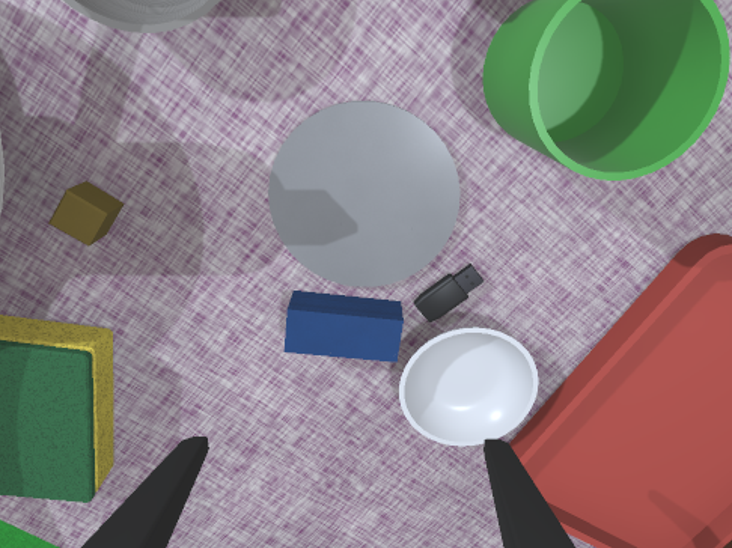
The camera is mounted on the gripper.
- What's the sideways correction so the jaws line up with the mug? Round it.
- Right by 5 inches
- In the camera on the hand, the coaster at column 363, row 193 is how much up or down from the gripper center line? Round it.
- Up by 1 inch
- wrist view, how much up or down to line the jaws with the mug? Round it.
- Up by 4 inches
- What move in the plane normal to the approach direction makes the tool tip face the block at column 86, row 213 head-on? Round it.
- Left by 5 inches, then up by 1 inch
